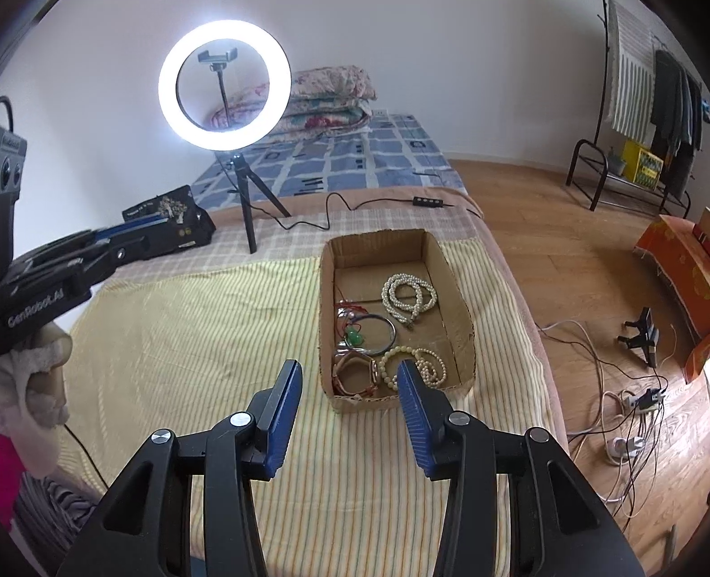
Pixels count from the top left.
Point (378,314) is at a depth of 39.5 cm.
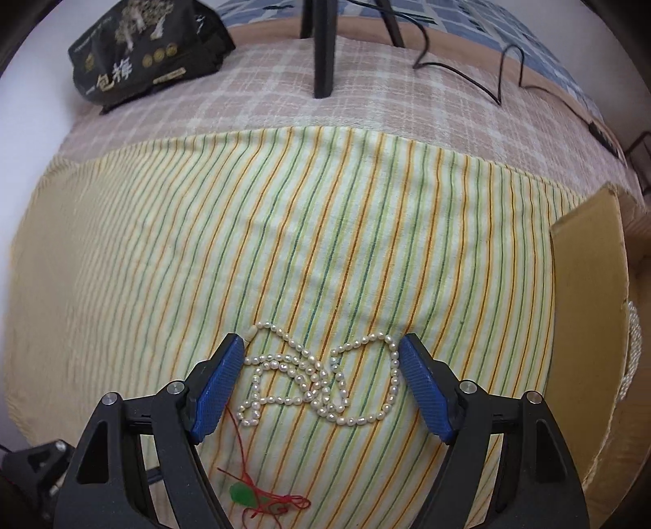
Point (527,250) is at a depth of 11.1 cm.
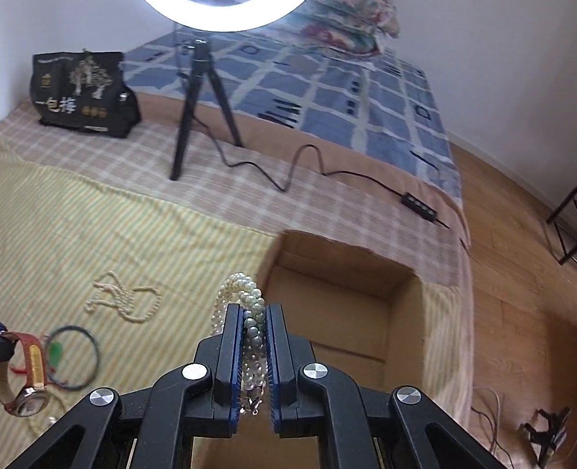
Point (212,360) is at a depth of 8.4 cm.
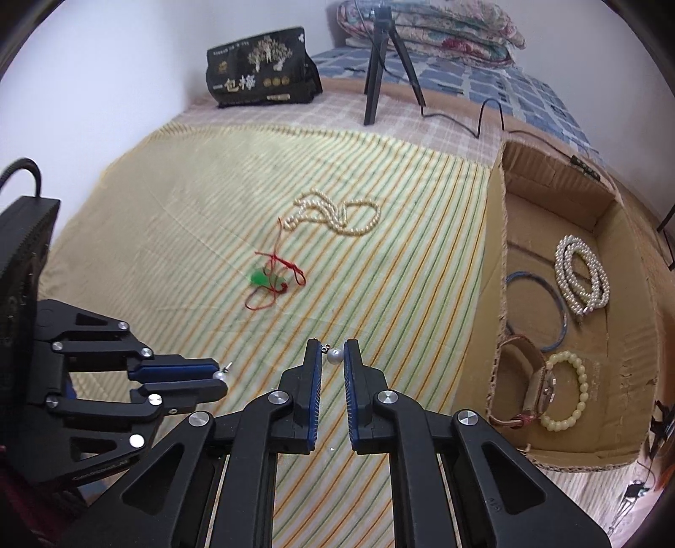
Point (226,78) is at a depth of 36.8 cm.
